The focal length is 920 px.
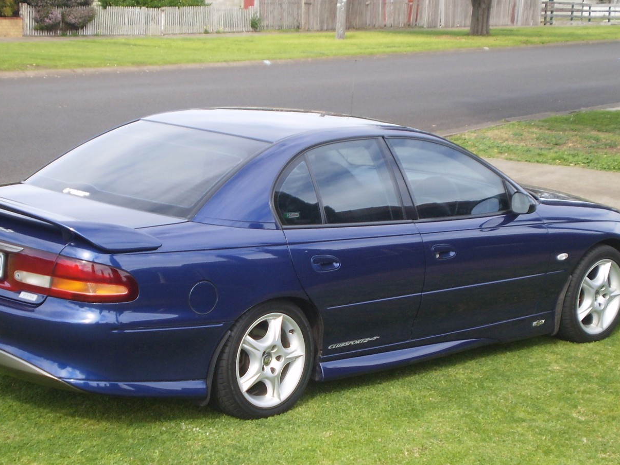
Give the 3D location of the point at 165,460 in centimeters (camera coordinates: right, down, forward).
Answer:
(-62, 97, 392)

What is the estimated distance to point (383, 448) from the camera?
4.19 m

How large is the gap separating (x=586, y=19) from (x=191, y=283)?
61.5m

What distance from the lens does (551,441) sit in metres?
4.42

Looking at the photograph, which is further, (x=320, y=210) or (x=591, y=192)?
(x=591, y=192)

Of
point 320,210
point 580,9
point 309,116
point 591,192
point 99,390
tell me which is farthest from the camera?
point 580,9

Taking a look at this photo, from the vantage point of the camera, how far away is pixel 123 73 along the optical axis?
2186 cm

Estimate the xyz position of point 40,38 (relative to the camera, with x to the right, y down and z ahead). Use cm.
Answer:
(-905, -653, 3084)

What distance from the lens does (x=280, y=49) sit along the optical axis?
98.6 feet

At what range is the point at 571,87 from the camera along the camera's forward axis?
22.2 meters

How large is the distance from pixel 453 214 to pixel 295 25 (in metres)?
40.6

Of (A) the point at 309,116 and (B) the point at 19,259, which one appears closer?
(B) the point at 19,259

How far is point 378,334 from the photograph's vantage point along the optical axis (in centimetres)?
493

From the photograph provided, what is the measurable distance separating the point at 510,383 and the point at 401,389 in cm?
64

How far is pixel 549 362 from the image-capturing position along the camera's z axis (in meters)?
5.63

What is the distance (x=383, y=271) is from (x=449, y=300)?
0.58 metres

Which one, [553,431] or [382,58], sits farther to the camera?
[382,58]

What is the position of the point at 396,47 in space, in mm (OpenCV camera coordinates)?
(3031, -6521, 32606)

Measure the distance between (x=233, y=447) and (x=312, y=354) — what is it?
2.45 feet

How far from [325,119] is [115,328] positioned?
6.69 ft

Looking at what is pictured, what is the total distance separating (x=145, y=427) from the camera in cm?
426

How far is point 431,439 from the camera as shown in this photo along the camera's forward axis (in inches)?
171

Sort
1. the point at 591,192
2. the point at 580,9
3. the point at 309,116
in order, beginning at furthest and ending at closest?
the point at 580,9 → the point at 591,192 → the point at 309,116
